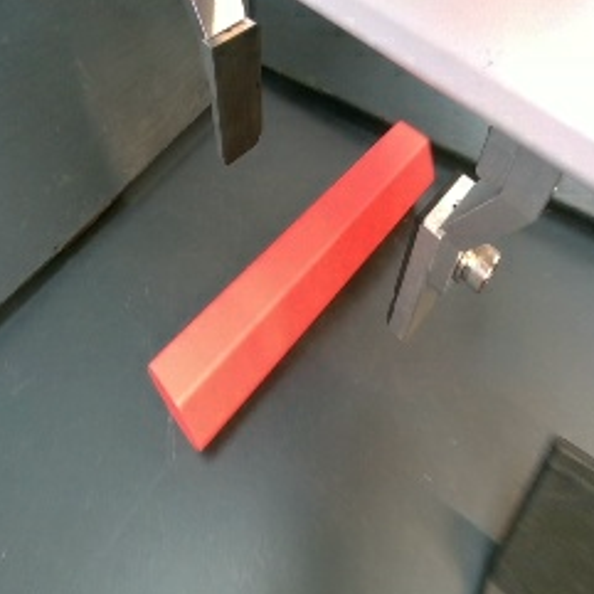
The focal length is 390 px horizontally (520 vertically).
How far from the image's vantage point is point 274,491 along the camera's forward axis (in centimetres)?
14.1

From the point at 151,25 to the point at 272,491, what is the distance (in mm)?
199

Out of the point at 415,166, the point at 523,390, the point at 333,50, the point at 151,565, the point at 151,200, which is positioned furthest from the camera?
the point at 333,50

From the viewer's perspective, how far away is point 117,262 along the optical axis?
190mm

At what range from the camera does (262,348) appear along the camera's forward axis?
0.470 ft

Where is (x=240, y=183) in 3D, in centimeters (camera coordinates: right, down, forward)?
(-3.2, -4.8, 21.8)

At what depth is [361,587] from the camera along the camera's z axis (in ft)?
0.418

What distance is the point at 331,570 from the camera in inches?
5.11

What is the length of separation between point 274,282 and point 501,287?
113mm

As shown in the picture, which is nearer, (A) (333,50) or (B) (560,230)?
(B) (560,230)

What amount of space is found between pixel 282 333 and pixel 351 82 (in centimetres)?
14.9

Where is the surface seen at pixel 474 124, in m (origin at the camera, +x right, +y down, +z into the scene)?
(0.098, -0.071, 0.213)

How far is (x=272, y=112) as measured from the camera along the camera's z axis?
0.250 m

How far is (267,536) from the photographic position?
0.134 meters

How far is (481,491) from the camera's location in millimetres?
143

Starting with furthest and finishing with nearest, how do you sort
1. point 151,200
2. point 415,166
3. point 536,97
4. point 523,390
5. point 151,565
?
point 151,200 → point 415,166 → point 523,390 → point 151,565 → point 536,97

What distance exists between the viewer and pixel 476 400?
0.159 meters

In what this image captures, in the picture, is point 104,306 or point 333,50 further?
point 333,50

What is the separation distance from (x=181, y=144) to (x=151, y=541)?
16.9 centimetres

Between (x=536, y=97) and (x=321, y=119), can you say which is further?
(x=321, y=119)

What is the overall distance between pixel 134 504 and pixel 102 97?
15.3 cm

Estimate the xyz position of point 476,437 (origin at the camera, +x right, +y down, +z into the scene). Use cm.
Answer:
(7.0, 4.1, 15.2)

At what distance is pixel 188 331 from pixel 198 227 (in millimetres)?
75
